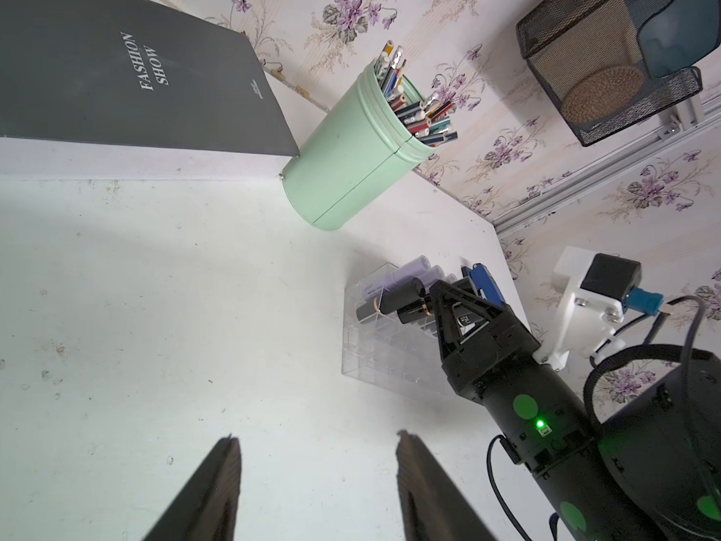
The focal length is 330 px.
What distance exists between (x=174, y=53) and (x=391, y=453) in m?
0.435

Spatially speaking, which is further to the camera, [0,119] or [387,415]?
[387,415]

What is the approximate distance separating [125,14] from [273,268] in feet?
0.842

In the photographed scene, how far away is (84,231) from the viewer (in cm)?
21.9

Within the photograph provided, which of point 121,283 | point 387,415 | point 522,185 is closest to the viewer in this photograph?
point 121,283

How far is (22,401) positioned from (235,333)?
0.140 meters

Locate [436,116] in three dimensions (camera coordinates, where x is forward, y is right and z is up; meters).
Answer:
(0.358, 0.078, 0.154)

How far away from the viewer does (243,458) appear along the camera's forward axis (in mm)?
243

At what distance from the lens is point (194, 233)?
0.283 meters

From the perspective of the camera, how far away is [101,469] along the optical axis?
0.181 m

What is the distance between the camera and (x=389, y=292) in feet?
1.117

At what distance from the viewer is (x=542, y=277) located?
2.914ft

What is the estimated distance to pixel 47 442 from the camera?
0.168 metres

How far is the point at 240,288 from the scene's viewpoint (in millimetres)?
295

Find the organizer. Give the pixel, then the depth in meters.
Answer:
[386,363], 0.394 meters

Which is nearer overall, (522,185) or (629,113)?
(629,113)

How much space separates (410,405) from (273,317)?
19.9cm

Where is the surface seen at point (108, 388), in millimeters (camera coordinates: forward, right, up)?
(198, -167, -73)
